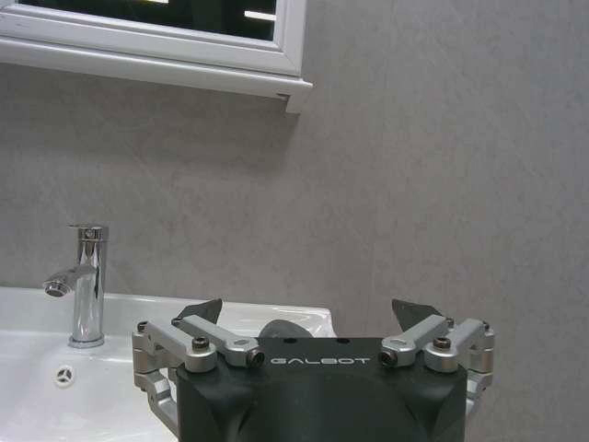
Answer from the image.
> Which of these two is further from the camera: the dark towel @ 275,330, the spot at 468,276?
spot at 468,276
